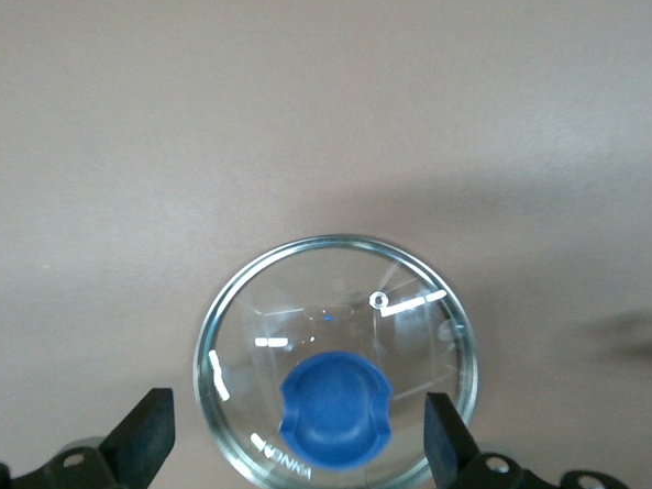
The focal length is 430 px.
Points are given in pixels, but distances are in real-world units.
[INFO] the spot at column 511, row 476 to the spot at column 97, row 32 dist: 29.6 cm
[INFO] the spot at column 301, row 77 distance from viewpoint: 25.3 cm
[INFO] measured depth of the spot at column 451, row 40: 25.1 cm
[INFO] the spot at column 511, row 476 z distance from camera: 9.8 cm
[INFO] measured depth of the spot at column 97, row 32: 25.2 cm
[INFO] estimated depth of the spot at column 307, row 106: 25.4 cm
[INFO] straight-line distance the spot at column 451, row 40 to the spot at column 608, row 217: 14.3 cm
